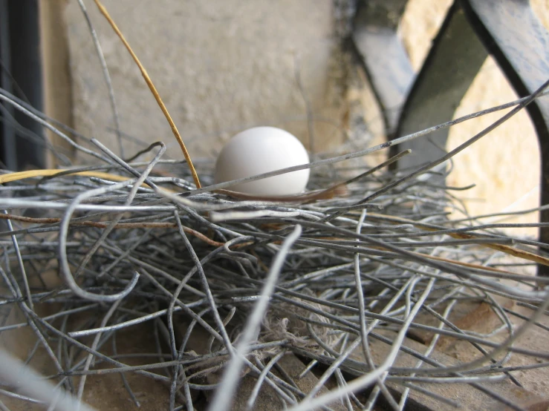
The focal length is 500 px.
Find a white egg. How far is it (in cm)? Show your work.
Pixel: (262, 161)
Edge pixels: (218, 159), (308, 162)
Apparent span = √((308 − 218)² + (162 − 159)²) = 90 px
Real span ≈ 3.3 cm
Distance from the camera = focal length × real span ÷ apparent span = 500 × 3.3 ÷ 90 = 18.3 cm
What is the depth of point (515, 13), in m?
0.218
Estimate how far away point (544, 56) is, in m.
0.205
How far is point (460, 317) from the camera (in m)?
0.167
